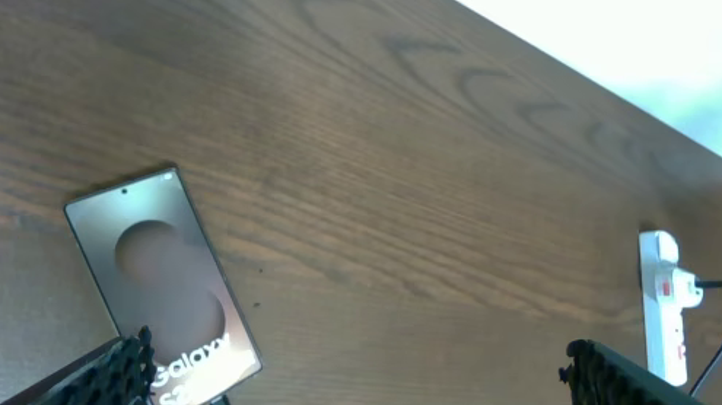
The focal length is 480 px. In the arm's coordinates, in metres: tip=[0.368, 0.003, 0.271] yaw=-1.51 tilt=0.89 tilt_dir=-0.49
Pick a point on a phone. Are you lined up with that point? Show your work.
Phone: pixel (155, 268)
Going straight down, the gripper lands at: (146, 338)
Offset right in the picture ≈ -0.001 m
Offset up in the picture ≈ 0.046 m
Picture right, in the arm's axes = (cos(yaw), sin(yaw)) = (cos(-1.51), sin(-1.51)) = (0.061, -0.998)
Picture up, in the arm's axes = (-sin(yaw), cos(yaw)) = (0.998, 0.061)
Move = offset right × picture right + offset up × picture up = -0.001 × (0.061, -0.998) + 0.046 × (0.998, 0.061) = (0.046, 0.004) m
Target = tip + move = (0.368, 0.003) + (0.046, 0.004) = (0.414, 0.007) m
Distance to move = √(0.046² + 0.004²) = 0.046 m
Lined up (within 0.02 m)? 0.046 ≥ 0.02, so no
